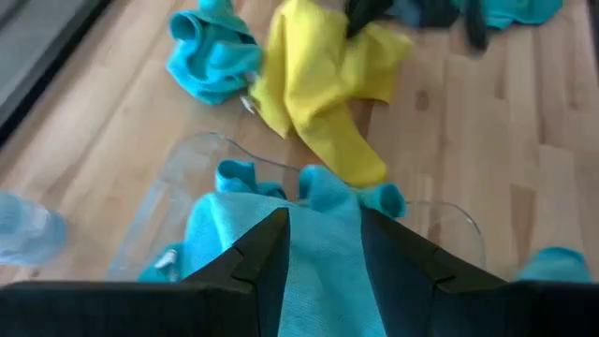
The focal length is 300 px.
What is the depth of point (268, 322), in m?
0.069
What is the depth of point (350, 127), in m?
0.372
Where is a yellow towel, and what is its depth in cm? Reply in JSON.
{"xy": [323, 68], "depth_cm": 36.5}
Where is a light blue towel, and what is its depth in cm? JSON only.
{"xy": [217, 52], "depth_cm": 32.9}
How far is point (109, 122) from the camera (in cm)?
37.0
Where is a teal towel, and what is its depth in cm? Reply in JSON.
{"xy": [522, 14], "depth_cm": 46.9}
